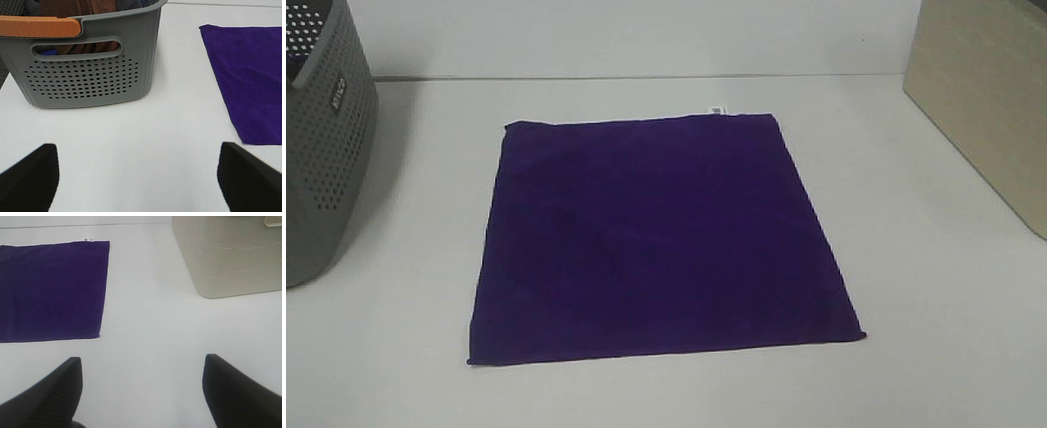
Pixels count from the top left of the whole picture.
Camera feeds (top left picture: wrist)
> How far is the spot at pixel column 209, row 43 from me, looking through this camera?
22.6 inches.
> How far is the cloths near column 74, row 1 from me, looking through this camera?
18.3 inches.
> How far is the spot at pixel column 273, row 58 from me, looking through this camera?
21.6 inches.
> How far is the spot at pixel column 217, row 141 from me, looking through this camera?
16.3 inches.
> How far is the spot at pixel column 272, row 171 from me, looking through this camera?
3.6 inches.
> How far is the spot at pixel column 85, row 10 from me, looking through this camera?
17.9 inches.
